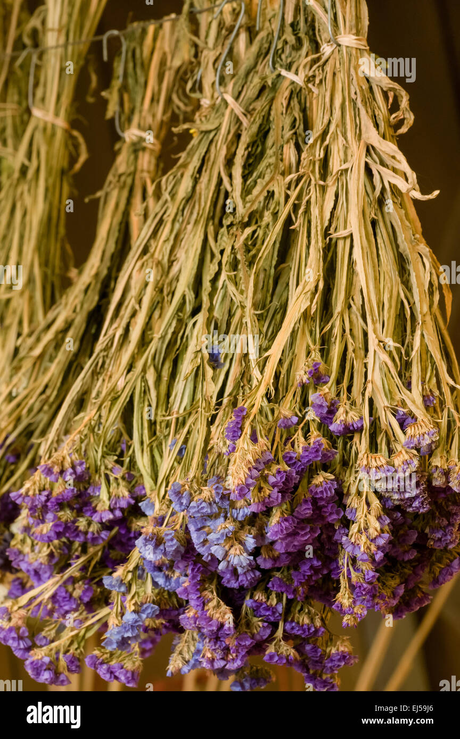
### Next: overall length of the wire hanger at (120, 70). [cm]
7.0 centimetres

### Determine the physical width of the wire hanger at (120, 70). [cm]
1.4 centimetres

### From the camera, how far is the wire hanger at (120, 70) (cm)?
60.9 centimetres

